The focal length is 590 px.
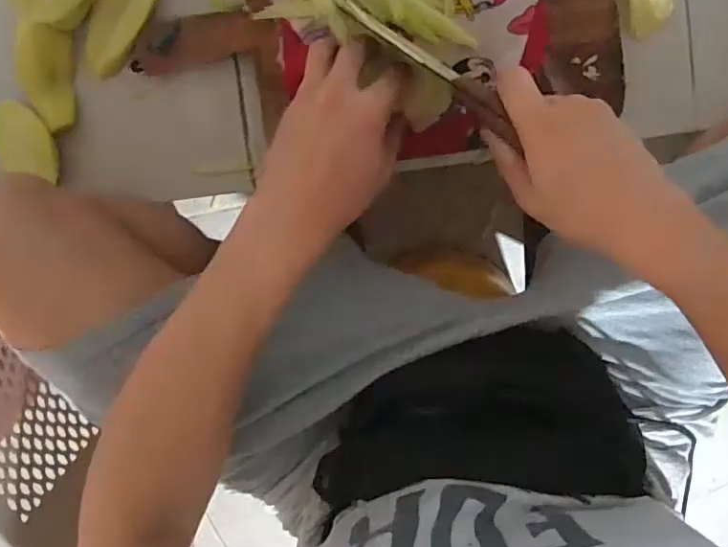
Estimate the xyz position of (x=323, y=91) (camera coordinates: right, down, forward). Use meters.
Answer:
(-0.026, -0.108, 0.342)

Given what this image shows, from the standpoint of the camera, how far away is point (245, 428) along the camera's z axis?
429mm

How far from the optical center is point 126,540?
0.296m

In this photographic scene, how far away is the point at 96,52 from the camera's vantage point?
45.0 centimetres

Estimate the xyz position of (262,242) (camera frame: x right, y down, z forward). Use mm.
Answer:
(-60, -17, 341)

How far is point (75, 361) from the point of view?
35.9 cm

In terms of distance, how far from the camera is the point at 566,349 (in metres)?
0.433

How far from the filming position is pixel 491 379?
0.419m

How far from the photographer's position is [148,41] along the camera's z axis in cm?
43.3

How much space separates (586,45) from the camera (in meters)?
0.411

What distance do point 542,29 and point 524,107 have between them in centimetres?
13.3

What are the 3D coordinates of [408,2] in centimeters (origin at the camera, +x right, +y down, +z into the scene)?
(2.9, -19.6, 39.4)

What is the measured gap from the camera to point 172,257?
17.13 inches
